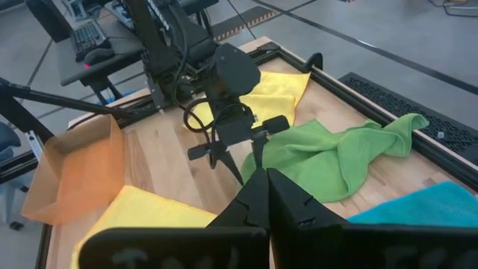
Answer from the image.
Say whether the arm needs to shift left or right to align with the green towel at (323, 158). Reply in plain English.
Should be right.
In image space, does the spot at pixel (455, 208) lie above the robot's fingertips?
Nope.
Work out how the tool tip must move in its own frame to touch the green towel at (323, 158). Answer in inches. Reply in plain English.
The fingertips will meet the green towel at (323, 158) after a gripper-frame move of 5.8 inches right, 5.7 inches down and 12.7 inches forward.
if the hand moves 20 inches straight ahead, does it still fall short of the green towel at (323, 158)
Nope
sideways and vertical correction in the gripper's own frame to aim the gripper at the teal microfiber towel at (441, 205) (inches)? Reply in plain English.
It's 11.9 inches right and 7.0 inches down in the gripper's frame.
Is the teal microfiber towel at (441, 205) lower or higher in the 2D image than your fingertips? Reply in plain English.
In the 2D image, the teal microfiber towel at (441, 205) appears lower than the fingertips.
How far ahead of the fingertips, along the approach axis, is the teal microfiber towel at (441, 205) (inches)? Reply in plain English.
8.6 inches forward.
